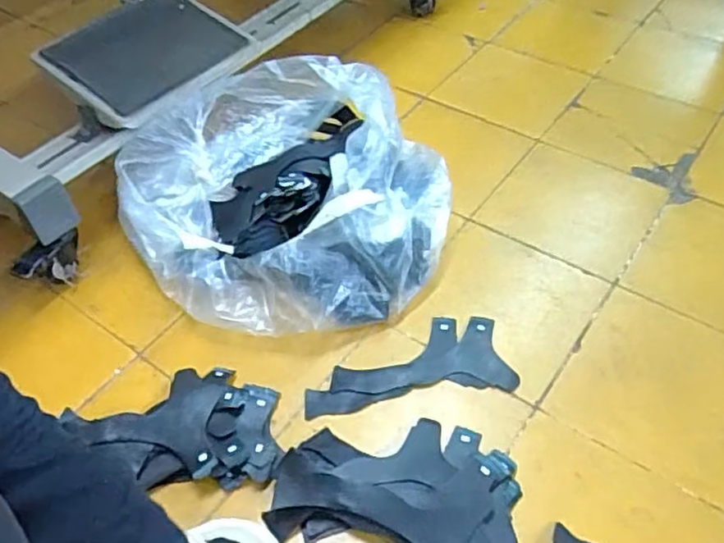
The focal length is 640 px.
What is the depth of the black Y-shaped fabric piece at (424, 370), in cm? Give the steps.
Edges: (304, 406), (519, 376)
True size ≈ 24.3 cm
Apparent size = √((519 - 304)² + (406 - 376)²) = 217 px
Depth = focal length · true size / apparent size = 640 · 24.3 / 217 = 71.7 cm
